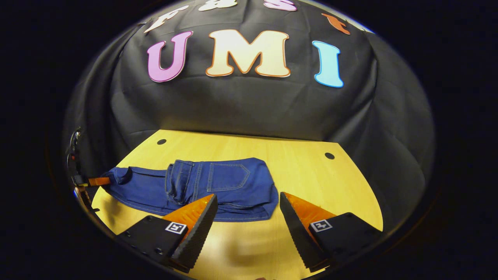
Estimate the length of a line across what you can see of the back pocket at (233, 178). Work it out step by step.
Real span ≈ 12.4 cm
Endpoints: (208, 177), (247, 179)
Apparent span = √((247 - 208)² + (179 - 177)²) = 39 px
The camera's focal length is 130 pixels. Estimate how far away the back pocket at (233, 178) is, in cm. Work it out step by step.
Distance from the camera = focal length · real span / apparent span = 130 · 12.4 / 39 = 41.3 cm
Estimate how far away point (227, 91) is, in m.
0.546
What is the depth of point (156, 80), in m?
0.452
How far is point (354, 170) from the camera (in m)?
0.465
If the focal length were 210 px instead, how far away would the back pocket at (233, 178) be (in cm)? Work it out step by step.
Distance from the camera = focal length · real span / apparent span = 210 · 12.4 / 39 = 66.8 cm
